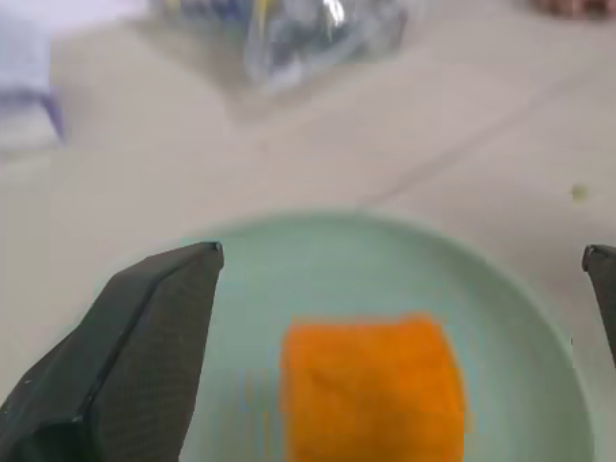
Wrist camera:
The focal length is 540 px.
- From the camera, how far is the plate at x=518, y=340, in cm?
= 20.3
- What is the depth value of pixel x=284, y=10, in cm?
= 37.8
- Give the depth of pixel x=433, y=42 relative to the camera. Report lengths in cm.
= 45.4
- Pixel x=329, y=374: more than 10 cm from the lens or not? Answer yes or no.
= yes
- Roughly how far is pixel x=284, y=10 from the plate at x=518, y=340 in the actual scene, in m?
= 0.283
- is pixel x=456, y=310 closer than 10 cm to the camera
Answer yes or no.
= no
